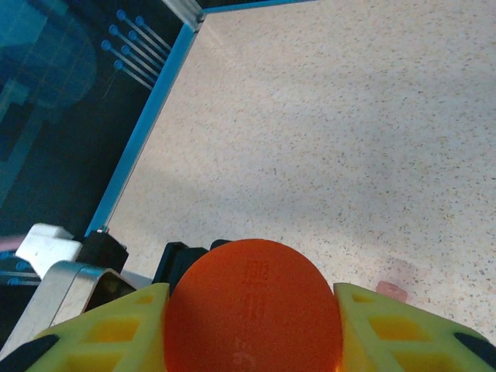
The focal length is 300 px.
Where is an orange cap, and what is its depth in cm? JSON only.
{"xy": [252, 308], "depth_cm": 7.8}
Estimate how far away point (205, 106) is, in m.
0.59
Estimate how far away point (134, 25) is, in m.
0.66
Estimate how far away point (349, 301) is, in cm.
7.7
